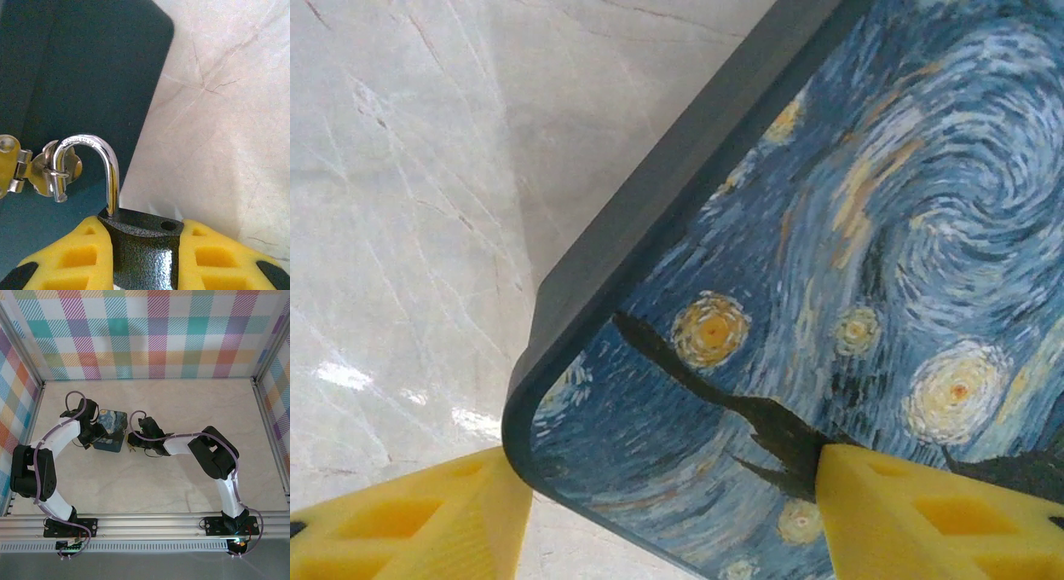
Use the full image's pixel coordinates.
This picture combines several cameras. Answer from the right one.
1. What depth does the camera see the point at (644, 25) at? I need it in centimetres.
13.1 cm from the camera.
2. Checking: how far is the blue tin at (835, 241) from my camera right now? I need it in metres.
I'd estimate 0.078 m.
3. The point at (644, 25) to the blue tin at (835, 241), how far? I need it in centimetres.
~9.1 cm
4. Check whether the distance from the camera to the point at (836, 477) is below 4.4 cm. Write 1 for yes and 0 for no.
0
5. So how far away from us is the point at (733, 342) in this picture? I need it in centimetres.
I'd estimate 7.9 cm.
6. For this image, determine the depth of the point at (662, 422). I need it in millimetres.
80 mm.
